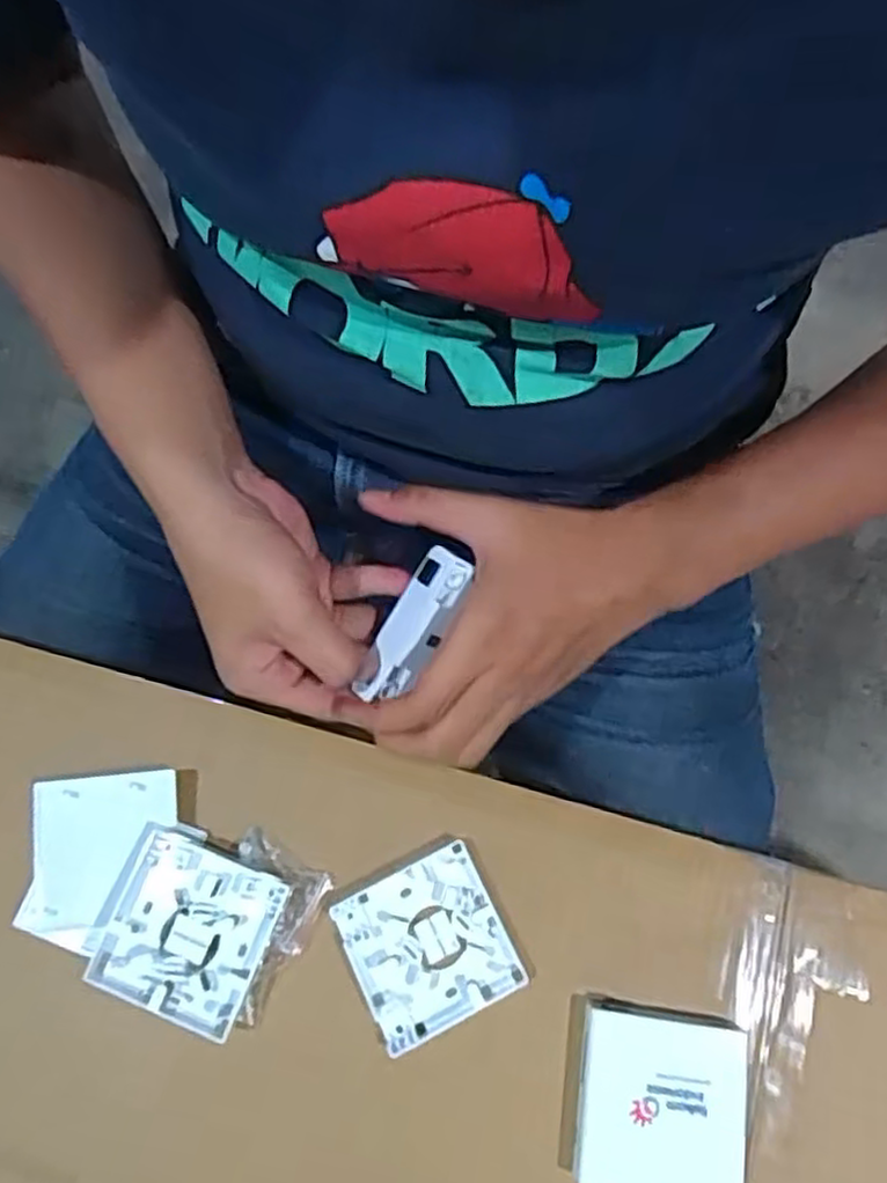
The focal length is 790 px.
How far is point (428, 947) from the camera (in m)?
0.447
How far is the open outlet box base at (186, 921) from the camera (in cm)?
45.0
